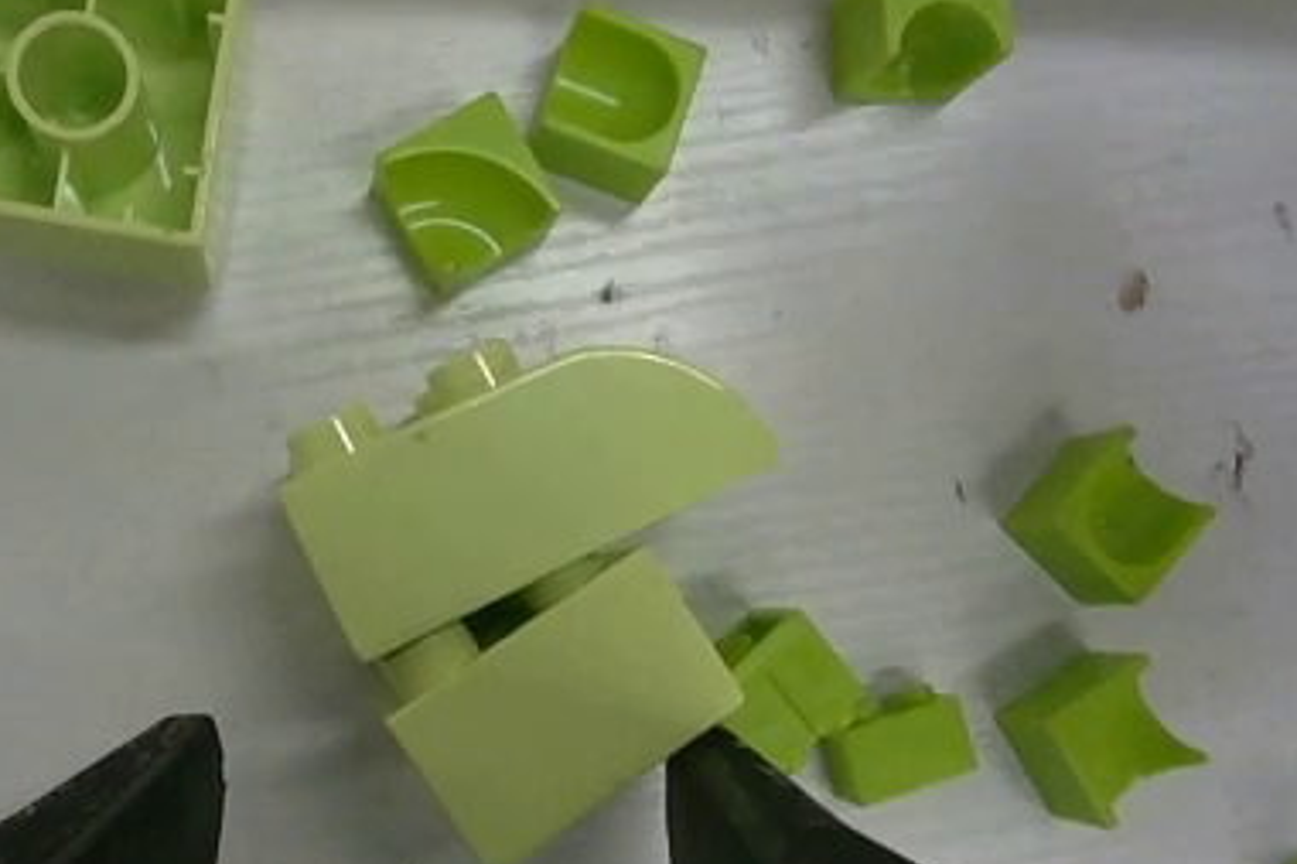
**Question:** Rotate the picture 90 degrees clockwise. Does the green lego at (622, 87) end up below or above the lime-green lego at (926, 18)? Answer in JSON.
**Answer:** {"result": "above"}

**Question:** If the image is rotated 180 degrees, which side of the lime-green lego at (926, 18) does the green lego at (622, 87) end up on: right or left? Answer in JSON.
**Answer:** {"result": "right"}

